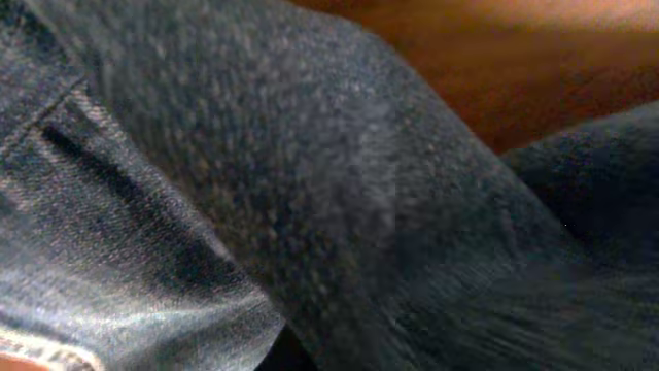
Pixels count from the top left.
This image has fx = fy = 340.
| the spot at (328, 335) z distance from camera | 6 centimetres |
